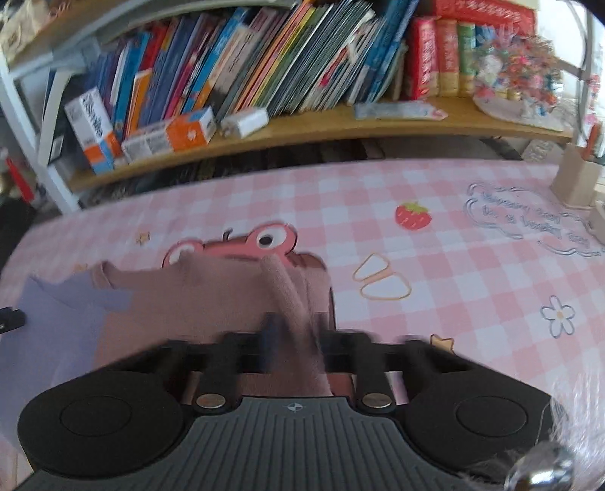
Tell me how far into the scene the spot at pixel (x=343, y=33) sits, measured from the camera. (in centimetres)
28.8
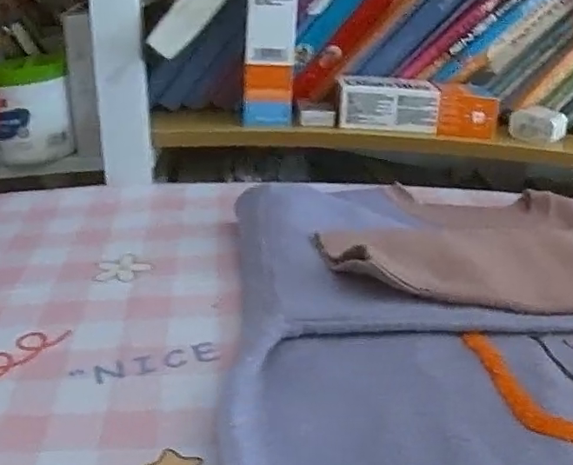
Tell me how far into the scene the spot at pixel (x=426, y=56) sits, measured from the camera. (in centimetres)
60.2
